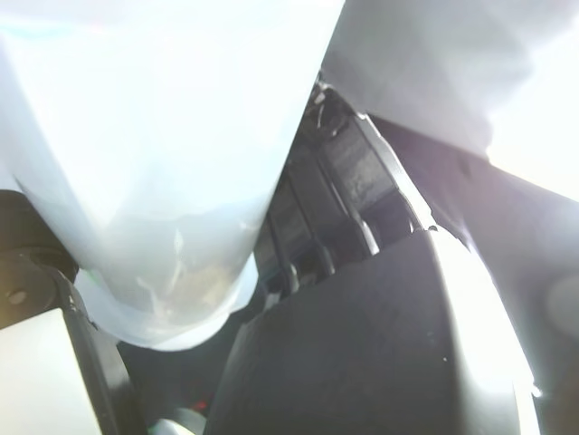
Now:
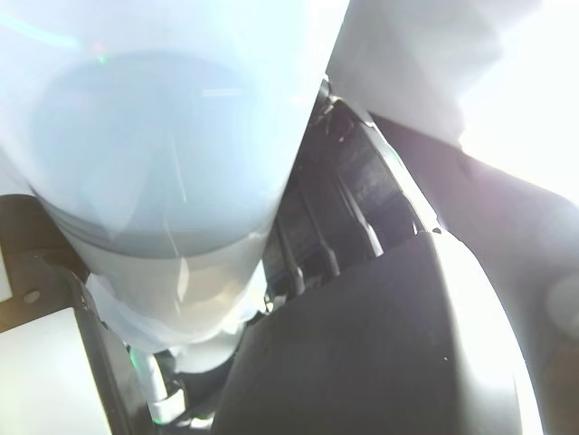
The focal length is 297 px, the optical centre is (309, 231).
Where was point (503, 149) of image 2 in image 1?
[530, 159]
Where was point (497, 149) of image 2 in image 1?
[523, 158]
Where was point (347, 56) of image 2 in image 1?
[377, 63]
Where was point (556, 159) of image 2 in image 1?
out of view
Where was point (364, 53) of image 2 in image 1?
[394, 61]
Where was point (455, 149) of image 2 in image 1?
[481, 157]
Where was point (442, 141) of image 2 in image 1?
[469, 149]
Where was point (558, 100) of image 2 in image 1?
out of view
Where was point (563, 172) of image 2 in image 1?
out of view
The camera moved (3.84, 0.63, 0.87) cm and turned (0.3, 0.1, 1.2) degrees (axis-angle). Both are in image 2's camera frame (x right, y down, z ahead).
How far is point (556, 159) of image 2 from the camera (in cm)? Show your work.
Match in image 1: out of view, so can't triangulate
Estimated depth ≈ 35.4 cm
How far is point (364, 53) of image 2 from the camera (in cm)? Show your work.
Match in image 1: (394, 61)
Lens distortion: small
Corrected for the turn = (394, 61) rotated by (-0.3, -0.1, -1.2) degrees = (390, 61)
Shift in x = 390 − 364 = 26 px
Pixels from centre = 390 − 309 = 81 px
Depth = (focal length × move right − pixels from centre × move ahead) ÷ shift = (297 × 3.84 − 81 × 0.87) ÷ 26 = (1140.48 − 70.47) ÷ 26 = 1070.01 ÷ 26 = 41.2 cm
